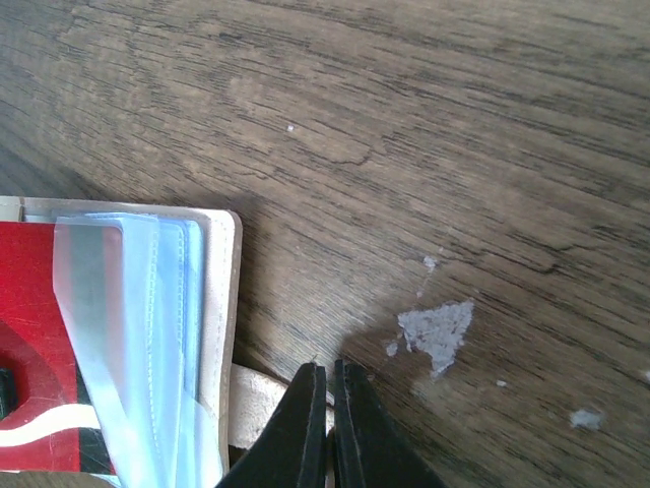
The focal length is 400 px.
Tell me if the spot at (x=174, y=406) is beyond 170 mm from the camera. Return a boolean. False
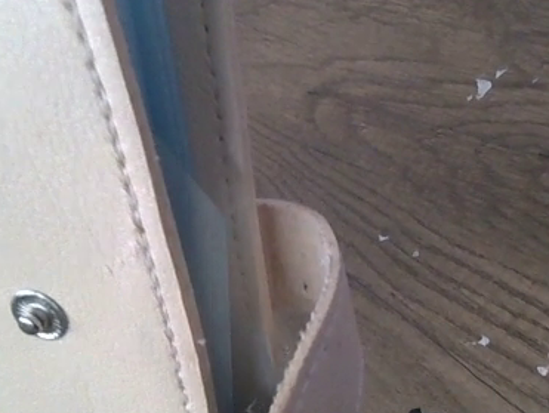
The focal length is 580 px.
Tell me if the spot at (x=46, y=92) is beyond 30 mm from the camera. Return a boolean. True
